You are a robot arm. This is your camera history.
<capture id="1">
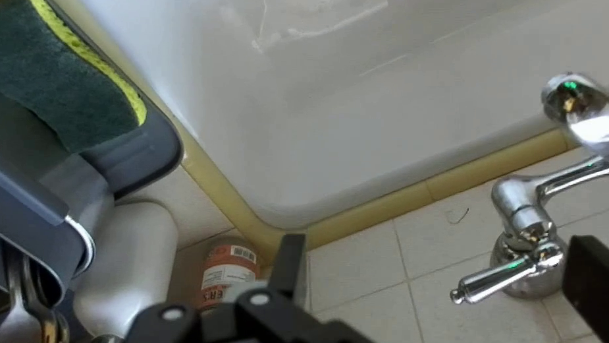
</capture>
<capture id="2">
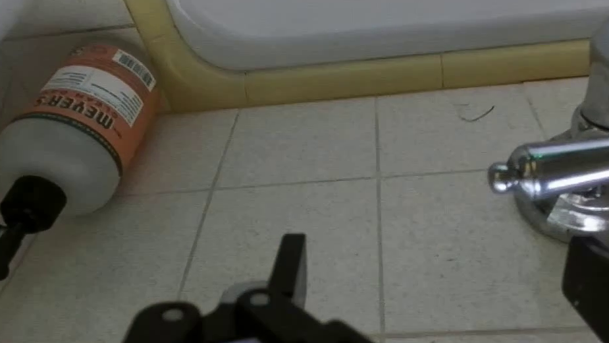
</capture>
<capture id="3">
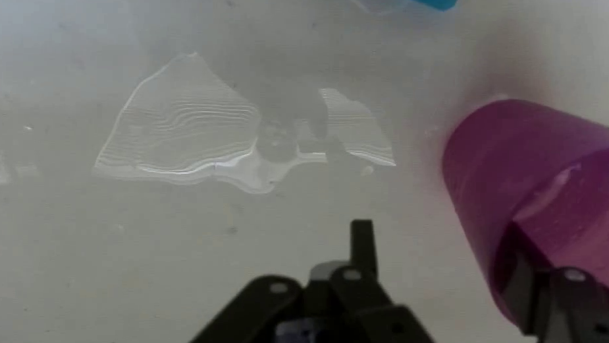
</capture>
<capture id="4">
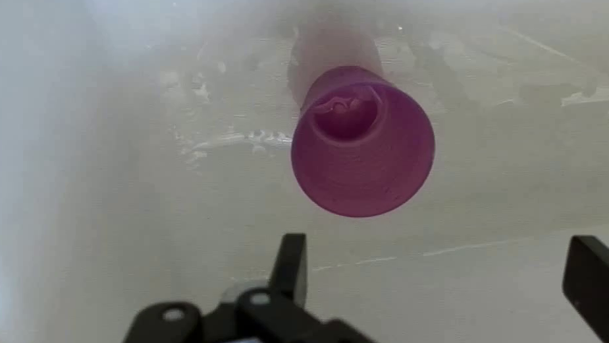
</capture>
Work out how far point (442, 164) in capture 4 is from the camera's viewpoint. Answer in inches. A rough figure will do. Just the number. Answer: 14
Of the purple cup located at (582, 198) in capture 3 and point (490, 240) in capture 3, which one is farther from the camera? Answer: purple cup located at (582, 198) in capture 3
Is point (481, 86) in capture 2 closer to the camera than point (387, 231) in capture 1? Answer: Yes
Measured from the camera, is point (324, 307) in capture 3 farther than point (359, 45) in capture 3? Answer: No
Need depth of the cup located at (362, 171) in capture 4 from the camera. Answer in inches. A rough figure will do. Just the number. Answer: 12
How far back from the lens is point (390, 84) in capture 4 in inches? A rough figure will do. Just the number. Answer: 11
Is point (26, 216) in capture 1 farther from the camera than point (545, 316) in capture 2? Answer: Yes
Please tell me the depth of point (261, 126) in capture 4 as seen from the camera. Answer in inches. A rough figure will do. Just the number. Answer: 13
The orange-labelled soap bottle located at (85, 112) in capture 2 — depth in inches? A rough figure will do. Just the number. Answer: 12
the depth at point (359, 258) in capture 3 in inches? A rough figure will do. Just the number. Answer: 5
